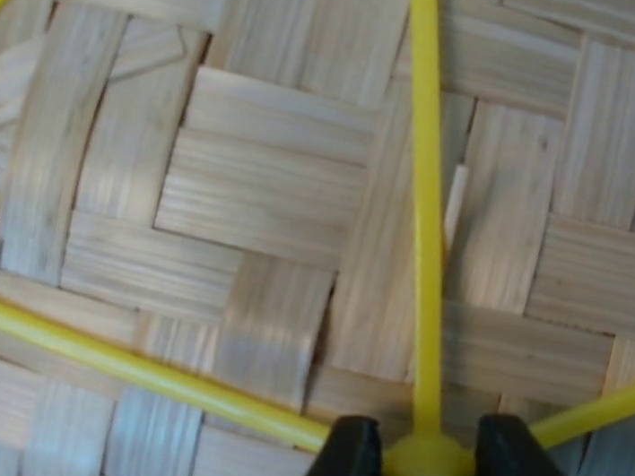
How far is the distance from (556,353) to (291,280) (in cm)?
4.2

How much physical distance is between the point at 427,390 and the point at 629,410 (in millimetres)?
31

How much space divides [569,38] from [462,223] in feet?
0.106

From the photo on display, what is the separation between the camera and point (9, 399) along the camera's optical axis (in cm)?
13.3

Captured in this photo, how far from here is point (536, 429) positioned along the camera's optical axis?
11.8cm

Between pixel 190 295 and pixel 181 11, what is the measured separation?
0.043 meters

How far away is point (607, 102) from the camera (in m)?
0.119

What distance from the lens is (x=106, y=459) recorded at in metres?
0.128

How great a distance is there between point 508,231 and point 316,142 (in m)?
0.032

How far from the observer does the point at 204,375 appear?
0.412 ft

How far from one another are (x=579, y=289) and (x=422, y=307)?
0.081 ft

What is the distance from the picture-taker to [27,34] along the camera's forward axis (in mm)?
132

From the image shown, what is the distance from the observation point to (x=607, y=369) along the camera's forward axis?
0.391 feet

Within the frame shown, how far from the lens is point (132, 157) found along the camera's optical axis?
0.126 metres

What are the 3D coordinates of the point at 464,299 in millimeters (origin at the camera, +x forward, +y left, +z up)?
(120, -22, -9)

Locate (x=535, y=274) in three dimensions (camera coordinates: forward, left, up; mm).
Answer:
(120, -33, -5)

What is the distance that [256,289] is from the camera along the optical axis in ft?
0.408

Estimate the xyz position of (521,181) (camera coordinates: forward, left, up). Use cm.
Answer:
(12.0, -3.1, 0.9)
